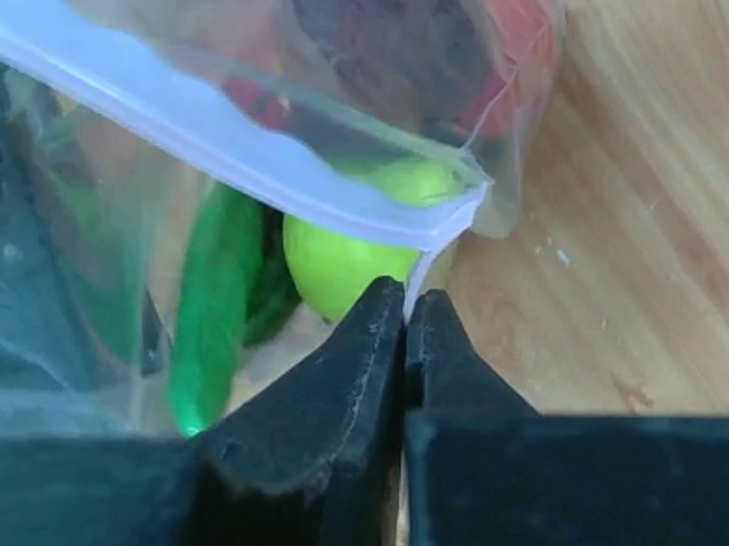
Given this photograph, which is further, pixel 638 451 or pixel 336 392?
pixel 336 392

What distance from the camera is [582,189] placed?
1.293 feet

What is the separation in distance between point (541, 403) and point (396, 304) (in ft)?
0.933

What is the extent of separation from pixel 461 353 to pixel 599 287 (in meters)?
0.301

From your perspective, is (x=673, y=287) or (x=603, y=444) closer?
(x=603, y=444)

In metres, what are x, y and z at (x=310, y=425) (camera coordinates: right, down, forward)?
(-0.005, 0.015, 0.085)

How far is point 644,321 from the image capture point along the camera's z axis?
0.380 m

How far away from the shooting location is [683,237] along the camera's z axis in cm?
37.6

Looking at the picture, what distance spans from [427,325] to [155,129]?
5.2 centimetres

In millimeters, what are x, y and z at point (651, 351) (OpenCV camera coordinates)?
(139, 38, 378)

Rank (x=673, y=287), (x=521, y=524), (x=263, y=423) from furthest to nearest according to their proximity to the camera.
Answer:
(x=673, y=287) → (x=263, y=423) → (x=521, y=524)

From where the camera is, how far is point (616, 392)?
383 millimetres

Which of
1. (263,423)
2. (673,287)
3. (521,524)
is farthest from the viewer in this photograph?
(673,287)

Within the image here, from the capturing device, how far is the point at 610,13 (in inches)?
15.54

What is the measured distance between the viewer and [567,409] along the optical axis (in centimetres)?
39.1

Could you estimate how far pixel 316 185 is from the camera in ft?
0.435

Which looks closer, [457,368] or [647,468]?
[647,468]

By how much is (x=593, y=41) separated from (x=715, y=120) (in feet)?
0.241

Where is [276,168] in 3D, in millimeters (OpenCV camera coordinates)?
(-14, -17, 131)

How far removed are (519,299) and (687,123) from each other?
0.121 m

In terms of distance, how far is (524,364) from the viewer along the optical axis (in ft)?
1.309

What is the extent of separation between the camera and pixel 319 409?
9.0cm

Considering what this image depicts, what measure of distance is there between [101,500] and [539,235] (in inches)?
14.94
